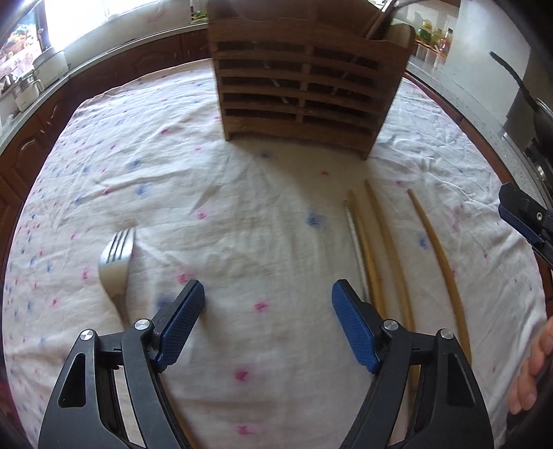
The distance between the lens and the spot at pixel column 242, row 261 is 129 millimetres.
Comparing the spot at pixel column 265, row 167 and the spot at pixel column 159, row 293, the more distant object is the spot at pixel column 265, row 167.
Looking through the camera, the spot at pixel column 377, row 187 is about 165 millimetres away.
The z-distance from the camera to the spot at pixel column 359, row 266 is 129 millimetres.
Comparing the spot at pixel column 364, row 114 and the spot at pixel column 234, row 396, the more distant object is the spot at pixel column 364, row 114.
